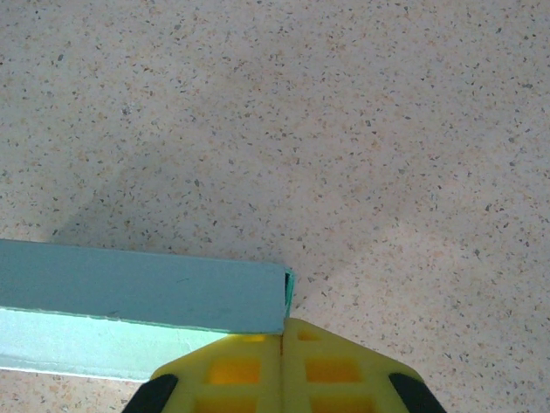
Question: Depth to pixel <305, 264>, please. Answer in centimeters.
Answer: 22

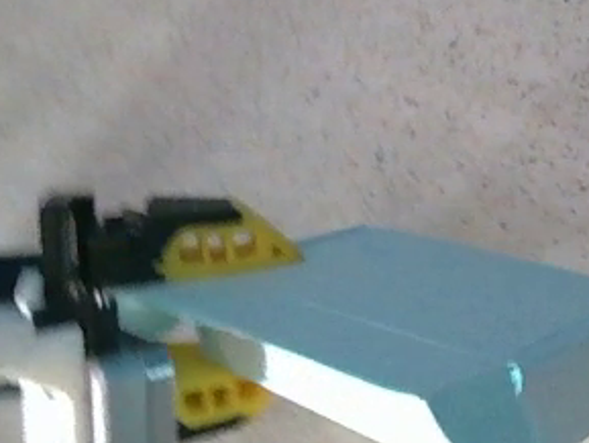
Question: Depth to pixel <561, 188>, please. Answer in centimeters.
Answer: 37

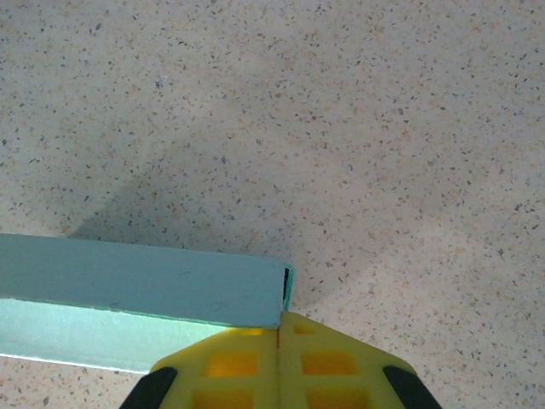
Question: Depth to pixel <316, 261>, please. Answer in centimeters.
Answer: 22

